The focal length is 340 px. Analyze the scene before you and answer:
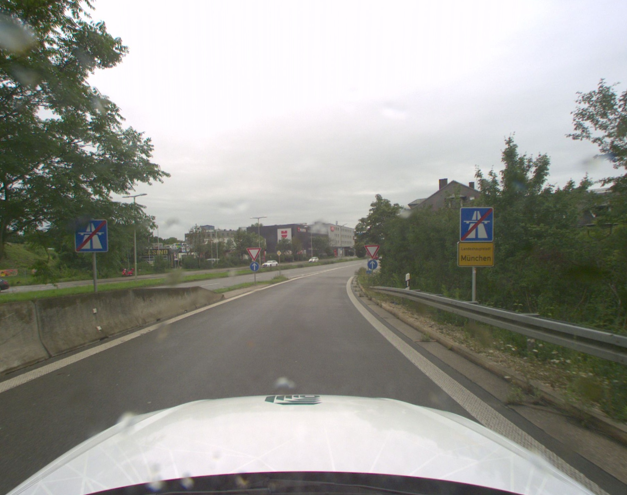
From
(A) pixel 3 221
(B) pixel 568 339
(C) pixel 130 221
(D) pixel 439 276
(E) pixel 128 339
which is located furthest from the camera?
(D) pixel 439 276

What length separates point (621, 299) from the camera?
6.81m

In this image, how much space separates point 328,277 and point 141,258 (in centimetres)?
4046

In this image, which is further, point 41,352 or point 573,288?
point 573,288

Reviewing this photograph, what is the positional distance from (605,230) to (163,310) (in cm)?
1128

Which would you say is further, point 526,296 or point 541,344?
point 526,296

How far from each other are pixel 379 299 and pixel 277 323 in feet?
23.0

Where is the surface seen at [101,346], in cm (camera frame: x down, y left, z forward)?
(189, 411, 606)

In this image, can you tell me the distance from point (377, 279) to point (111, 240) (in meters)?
14.4

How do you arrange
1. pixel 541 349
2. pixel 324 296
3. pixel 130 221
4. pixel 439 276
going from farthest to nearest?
pixel 324 296
pixel 439 276
pixel 130 221
pixel 541 349

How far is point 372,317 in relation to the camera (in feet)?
34.1

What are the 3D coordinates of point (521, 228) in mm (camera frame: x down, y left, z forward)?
(-490, -5737, 9889)

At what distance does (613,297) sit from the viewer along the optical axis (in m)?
7.18

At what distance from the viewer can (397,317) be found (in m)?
10.6

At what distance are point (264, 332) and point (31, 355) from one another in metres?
4.32

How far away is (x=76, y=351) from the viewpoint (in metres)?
5.68

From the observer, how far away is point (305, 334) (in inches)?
297

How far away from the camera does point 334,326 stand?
28.6 feet

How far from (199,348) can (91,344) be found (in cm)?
226

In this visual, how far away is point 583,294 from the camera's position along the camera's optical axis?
29.0 ft

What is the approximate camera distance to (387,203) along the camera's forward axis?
25.5 metres

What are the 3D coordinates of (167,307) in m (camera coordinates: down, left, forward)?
(1.88, 4.63, 10.11)

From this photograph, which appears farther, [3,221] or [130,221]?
[130,221]
